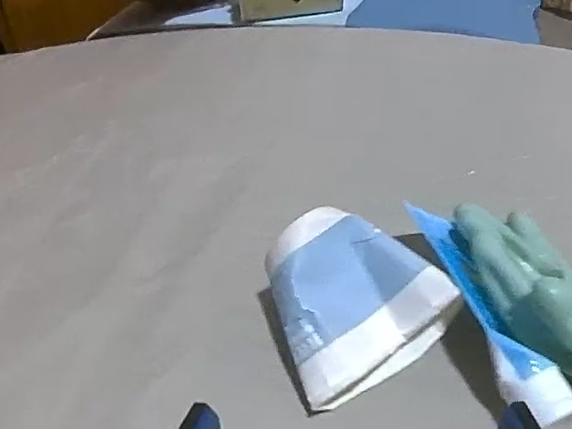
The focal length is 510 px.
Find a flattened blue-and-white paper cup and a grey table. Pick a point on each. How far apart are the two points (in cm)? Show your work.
Flattened blue-and-white paper cup: pixel (356, 308), depth ≈ 22.7 cm
Grey table: pixel (24, 207), depth ≈ 32.0 cm
Gap across the image ≈ 26.0 cm
Depth gap = 32.0 − 22.7 = 9.3 cm
Straight-line distance = √(gap across the image² + depth gap²) = √(26.0² + 9.3²) = 27.6 cm
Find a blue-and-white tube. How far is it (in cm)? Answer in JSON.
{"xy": [488, 324], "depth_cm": 21.1}
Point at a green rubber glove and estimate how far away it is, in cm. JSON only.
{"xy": [538, 290], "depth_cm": 20.0}
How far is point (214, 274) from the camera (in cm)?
27.3
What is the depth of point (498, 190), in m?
0.314
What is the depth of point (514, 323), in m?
0.209
